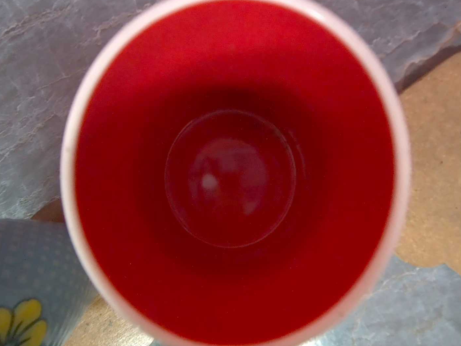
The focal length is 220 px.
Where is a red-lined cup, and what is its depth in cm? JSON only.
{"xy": [235, 157], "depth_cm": 12.7}
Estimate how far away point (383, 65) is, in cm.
13.7
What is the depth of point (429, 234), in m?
0.135
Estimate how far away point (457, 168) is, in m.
0.132
